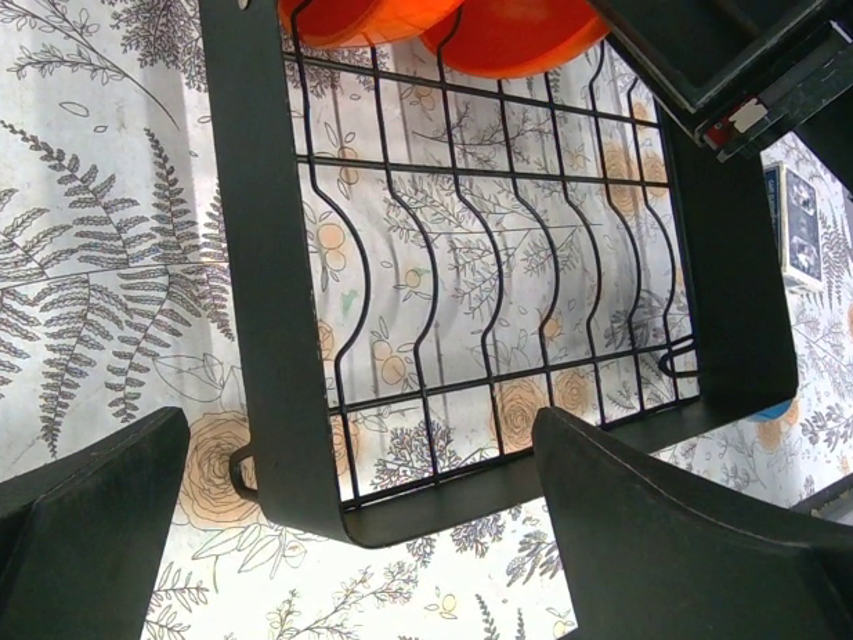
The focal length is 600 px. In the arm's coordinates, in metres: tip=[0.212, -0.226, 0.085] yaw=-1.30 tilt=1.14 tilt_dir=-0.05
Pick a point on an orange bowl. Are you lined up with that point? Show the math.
Orange bowl: pixel (517, 38)
Spot straight below the gripper: (244, 419)
Gap right in the picture ≈ 0.081 m
Gap up in the picture ≈ 0.148 m
Picture right, in the arm's axes = (cos(yaw), sin(yaw)) = (cos(-1.30), sin(-1.30)) = (0.267, -0.964)
Picture up, in the arm's axes = (-sin(yaw), cos(yaw)) = (0.964, 0.267)
Move = gap right × picture right + gap up × picture up = 0.081 × (0.267, -0.964) + 0.148 × (0.964, 0.267) = (0.164, -0.039) m
Goal = tip + move = (0.212, -0.226) + (0.164, -0.039) = (0.376, -0.265) m
Distance to move = √(0.164² + (-0.039)²) = 0.169 m
Lined up (within 0.02 m)? 0.169 ≥ 0.02, so no
